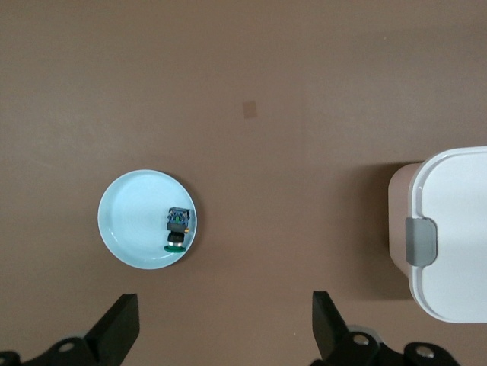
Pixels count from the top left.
Where does the light blue plate at (135, 203) sit laterally compared with the fingertips, in metres?
left by 0.197

how far is the light blue plate at (135, 203) in front of gripper along the direction its pointing
Measure in metres. Number only.
0.388

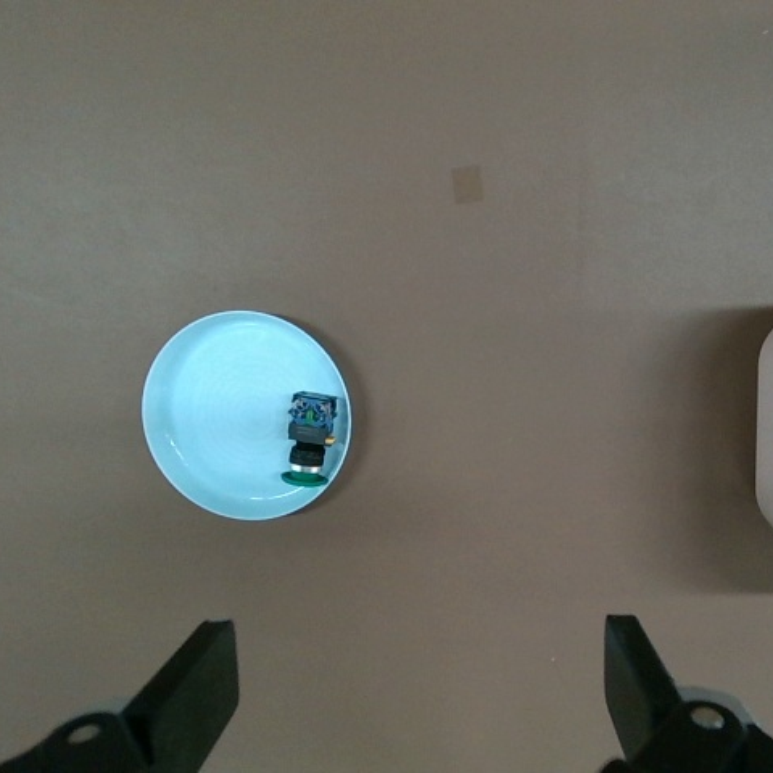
Where does the light blue plate at (221, 385) sit laterally compared with the fingertips, in metres?
left by 0.205

how far is the light blue plate at (221, 385) in front of gripper along the direction its pointing
Measure in metres. Number only.
0.391

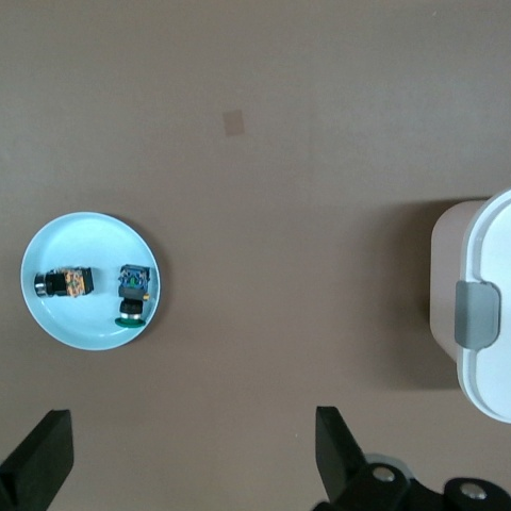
Where does the light blue plate at (93, 240) sit laterally compared with the fingertips, in metres?
left by 0.161

how far is the light blue plate at (93, 240) in front of gripper along the direction its pointing
Measure in metres. Number only.
0.384

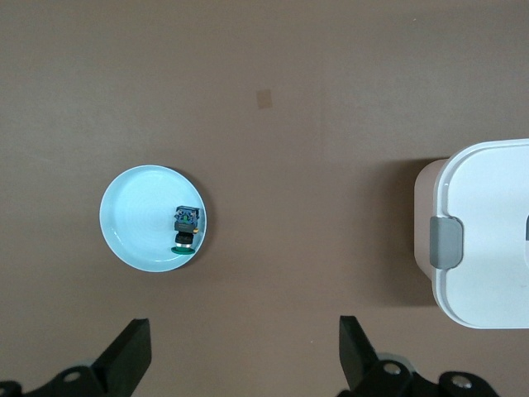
Where does the light blue plate at (140, 202) sit laterally compared with the fingertips, in metres?
left by 0.209

how far is the light blue plate at (140, 202) in front of gripper along the direction its pointing
Measure in metres. Number only.
0.393

